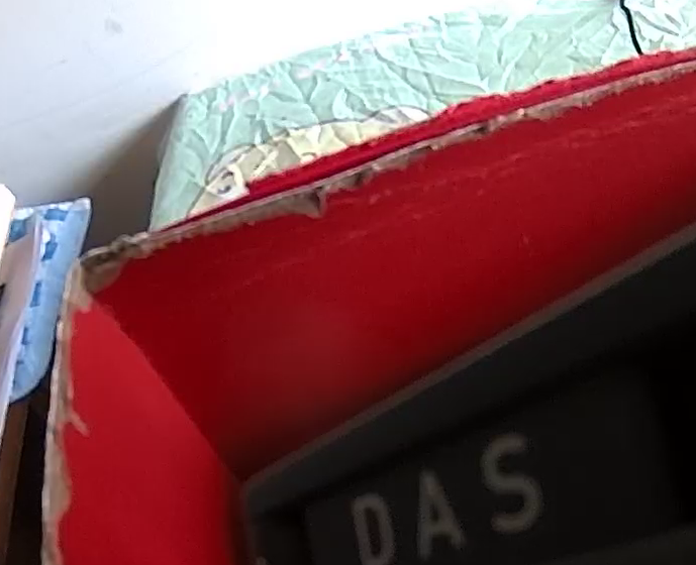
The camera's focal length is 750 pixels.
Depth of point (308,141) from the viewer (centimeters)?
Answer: 46 cm.
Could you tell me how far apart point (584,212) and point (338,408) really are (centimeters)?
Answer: 10 cm.
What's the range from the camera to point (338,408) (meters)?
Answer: 0.25 m.
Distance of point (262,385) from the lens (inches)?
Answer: 9 in.
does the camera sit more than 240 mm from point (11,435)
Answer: Yes.
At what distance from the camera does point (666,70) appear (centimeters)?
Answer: 18 cm.
